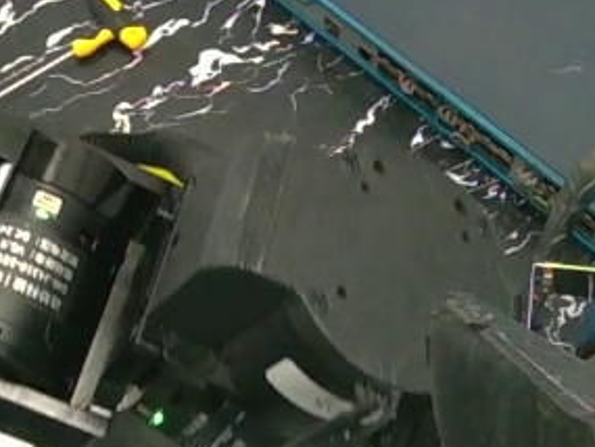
From the look of it, the spot at pixel column 84, row 197 is 23.7 cm from the camera.
From the look of it, the spot at pixel column 207, row 36 is 70.8 cm from the camera.
From the look of it, the spot at pixel column 74, row 293 is 22.8 cm from the camera.
From the look of it, the spot at pixel column 218, row 268 is 18.7 cm from the camera.
From the look of it, the spot at pixel column 372, row 49 is 65.3 cm from the camera.
From the look of it, the spot at pixel column 504, row 362 is 11.5 cm from the camera.
